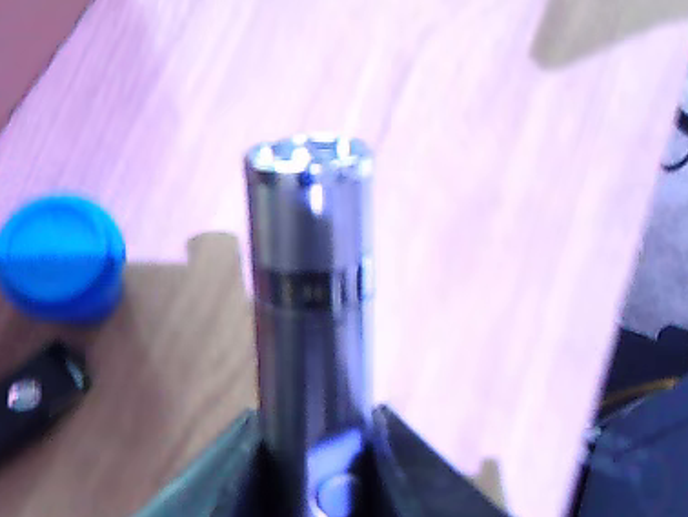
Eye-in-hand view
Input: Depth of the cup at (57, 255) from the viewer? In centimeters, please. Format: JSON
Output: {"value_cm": 23}
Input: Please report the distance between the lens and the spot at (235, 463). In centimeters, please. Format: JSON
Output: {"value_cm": 11}
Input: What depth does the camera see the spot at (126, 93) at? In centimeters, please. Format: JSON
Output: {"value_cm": 30}
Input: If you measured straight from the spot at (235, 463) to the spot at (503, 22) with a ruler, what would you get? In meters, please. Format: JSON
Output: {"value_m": 0.25}
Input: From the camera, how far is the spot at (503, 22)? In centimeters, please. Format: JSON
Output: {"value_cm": 32}
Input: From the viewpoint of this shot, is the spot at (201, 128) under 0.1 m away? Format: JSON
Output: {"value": false}
